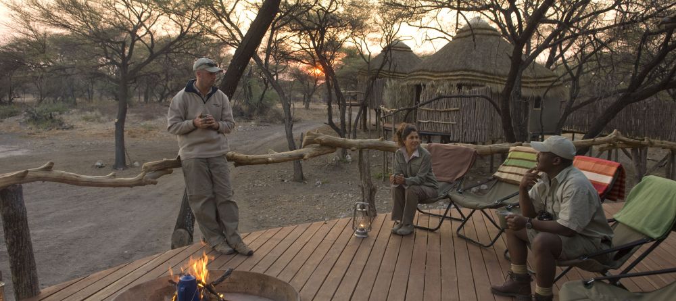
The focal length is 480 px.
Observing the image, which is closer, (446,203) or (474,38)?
(474,38)

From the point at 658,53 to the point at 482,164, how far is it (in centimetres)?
729

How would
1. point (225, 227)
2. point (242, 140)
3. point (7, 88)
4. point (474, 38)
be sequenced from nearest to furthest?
1. point (225, 227)
2. point (474, 38)
3. point (242, 140)
4. point (7, 88)

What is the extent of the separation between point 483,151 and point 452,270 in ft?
7.17

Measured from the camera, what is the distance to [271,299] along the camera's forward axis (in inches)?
116

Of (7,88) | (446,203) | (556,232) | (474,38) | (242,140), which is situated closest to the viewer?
(556,232)

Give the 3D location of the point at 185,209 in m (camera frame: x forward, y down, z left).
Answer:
(5.53, 0.68, 1.77)

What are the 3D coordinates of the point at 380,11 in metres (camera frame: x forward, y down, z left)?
(14.82, -4.33, -1.31)

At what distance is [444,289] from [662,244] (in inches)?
89.6

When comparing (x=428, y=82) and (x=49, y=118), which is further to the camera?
(x=49, y=118)

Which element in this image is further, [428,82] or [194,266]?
[428,82]

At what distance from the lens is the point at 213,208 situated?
3723 millimetres

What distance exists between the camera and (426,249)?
3.84 meters

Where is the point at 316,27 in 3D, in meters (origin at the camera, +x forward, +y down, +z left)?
(15.30, -3.95, 0.68)

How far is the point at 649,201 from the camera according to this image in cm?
291

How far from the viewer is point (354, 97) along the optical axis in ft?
86.5

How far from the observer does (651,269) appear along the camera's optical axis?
3.40 metres

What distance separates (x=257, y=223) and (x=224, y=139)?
21.1 feet

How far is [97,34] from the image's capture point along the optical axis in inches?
611

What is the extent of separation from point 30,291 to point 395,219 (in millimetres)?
2797

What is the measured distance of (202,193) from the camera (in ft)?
11.9

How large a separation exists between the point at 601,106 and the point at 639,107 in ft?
6.16

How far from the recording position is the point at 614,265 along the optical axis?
109 inches
